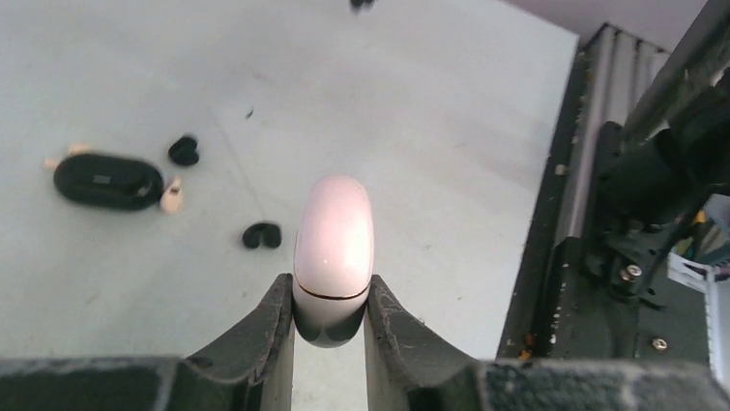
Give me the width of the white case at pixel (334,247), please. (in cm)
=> 2.2 cm.
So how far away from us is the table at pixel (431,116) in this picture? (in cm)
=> 39.1 cm.
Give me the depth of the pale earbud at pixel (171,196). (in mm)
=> 278 mm.
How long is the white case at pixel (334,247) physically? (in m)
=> 0.053 m.
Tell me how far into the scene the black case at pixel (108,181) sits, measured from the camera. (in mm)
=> 266 mm.
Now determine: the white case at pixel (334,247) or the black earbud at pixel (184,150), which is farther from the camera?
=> The black earbud.
